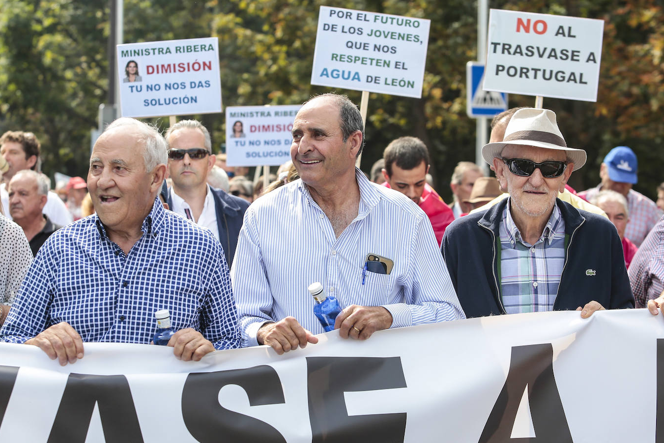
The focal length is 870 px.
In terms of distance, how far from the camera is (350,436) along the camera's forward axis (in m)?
3.38

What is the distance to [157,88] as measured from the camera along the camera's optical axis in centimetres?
664

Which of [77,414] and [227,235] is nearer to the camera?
[77,414]

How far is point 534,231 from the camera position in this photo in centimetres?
396

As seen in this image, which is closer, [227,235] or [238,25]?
[227,235]

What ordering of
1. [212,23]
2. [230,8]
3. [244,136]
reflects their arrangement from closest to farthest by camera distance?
[244,136], [212,23], [230,8]

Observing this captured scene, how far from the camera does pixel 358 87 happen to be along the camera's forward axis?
6379 mm

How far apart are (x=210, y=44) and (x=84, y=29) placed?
23.5m

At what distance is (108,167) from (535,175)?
186cm

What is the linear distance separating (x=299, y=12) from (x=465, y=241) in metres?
16.4

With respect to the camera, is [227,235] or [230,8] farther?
[230,8]

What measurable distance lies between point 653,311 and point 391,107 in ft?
59.6

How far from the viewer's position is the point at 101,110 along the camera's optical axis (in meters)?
16.6

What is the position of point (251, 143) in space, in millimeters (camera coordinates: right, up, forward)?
(-836, 811, 9000)

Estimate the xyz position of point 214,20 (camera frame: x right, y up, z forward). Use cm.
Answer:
(-322, 549, 2375)

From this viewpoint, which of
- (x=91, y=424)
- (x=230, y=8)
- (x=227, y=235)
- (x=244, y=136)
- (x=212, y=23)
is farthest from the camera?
(x=230, y=8)

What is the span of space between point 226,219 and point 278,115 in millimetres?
3499

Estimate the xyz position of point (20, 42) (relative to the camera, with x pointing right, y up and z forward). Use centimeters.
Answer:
(-992, 570, 2765)

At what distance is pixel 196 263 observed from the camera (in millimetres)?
3371

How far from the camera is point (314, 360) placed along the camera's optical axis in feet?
11.3

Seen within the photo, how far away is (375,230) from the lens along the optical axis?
3.66 m

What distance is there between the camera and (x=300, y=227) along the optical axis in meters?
3.66

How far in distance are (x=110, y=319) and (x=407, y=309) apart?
46.4 inches
